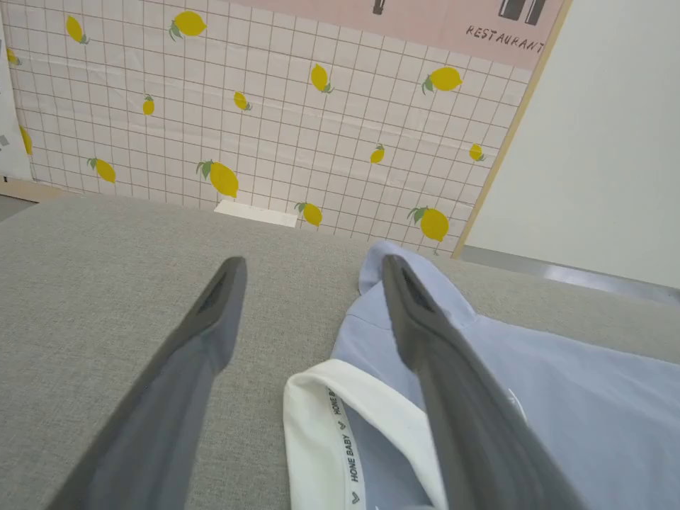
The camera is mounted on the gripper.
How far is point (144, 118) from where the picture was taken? 84.1 centimetres
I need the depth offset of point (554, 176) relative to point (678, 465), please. 83.9 centimetres
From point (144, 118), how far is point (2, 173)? 53.7 centimetres
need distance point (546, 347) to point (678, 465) 11.8 centimetres
